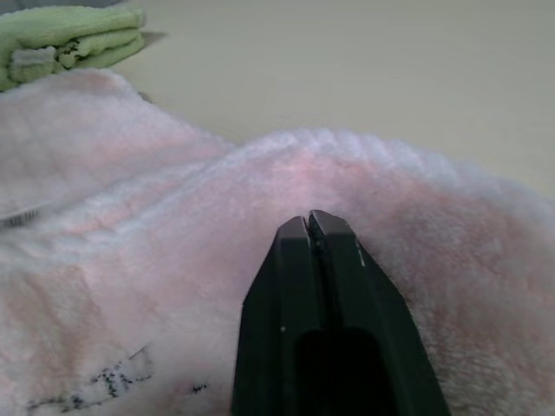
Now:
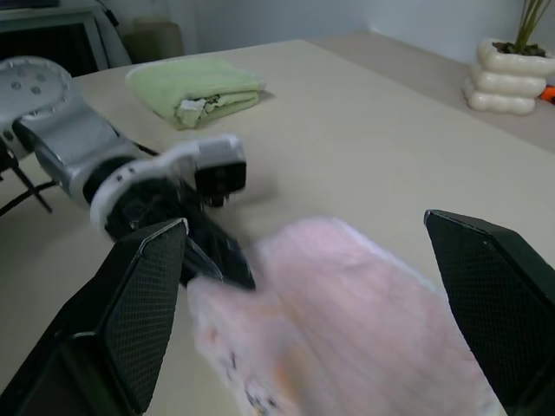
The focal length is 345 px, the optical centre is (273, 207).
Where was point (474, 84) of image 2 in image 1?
out of view
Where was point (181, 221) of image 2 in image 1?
on the gripper
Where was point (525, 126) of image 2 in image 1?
out of view
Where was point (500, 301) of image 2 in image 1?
on the gripper
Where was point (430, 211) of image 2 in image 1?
on the gripper
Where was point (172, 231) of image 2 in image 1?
on the gripper
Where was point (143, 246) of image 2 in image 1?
on the gripper
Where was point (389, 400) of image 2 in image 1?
out of view
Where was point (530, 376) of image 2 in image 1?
on the gripper
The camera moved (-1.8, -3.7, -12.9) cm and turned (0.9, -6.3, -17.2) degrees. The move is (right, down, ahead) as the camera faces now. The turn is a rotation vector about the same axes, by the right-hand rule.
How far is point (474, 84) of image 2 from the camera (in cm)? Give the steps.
Same point in image 1: out of view, so can't triangulate
Estimated depth: about 50.6 cm
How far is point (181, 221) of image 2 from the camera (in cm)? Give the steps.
Same point in image 1: it moves with the camera, so can't triangulate
Estimated depth: about 10.0 cm
